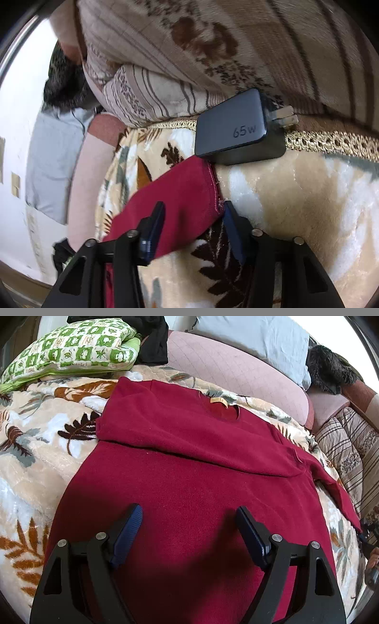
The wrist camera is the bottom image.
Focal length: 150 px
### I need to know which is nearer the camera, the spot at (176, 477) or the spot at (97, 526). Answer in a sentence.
Out of the spot at (176, 477) and the spot at (97, 526), closest to the camera is the spot at (97, 526).

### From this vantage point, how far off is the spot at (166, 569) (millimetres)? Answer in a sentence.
From the lens, the spot at (166, 569) is about 82mm away.

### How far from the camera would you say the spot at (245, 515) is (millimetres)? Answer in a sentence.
The z-distance from the camera to the spot at (245, 515) is 101mm.

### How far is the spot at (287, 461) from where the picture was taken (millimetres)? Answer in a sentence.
The depth at the spot at (287, 461) is 226mm.

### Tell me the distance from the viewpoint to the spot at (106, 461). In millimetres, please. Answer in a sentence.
In camera coordinates, the spot at (106, 461) has a depth of 122mm.

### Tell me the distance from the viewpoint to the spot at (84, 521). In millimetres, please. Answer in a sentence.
The z-distance from the camera to the spot at (84, 521) is 83mm.

